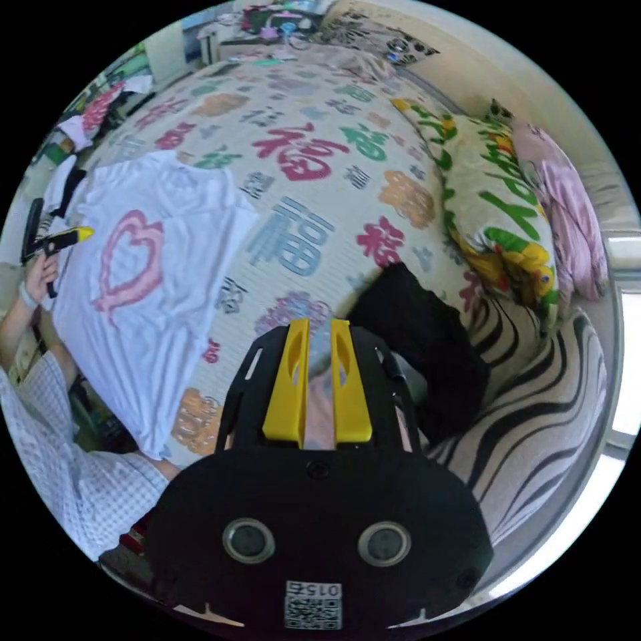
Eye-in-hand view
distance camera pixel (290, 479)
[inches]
1.6 in
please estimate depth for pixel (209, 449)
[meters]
0.299 m
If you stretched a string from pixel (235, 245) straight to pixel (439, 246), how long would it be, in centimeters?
47.7 cm
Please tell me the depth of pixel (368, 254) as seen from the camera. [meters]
0.352 m
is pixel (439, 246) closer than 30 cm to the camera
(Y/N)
N
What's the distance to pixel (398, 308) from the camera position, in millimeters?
338 mm
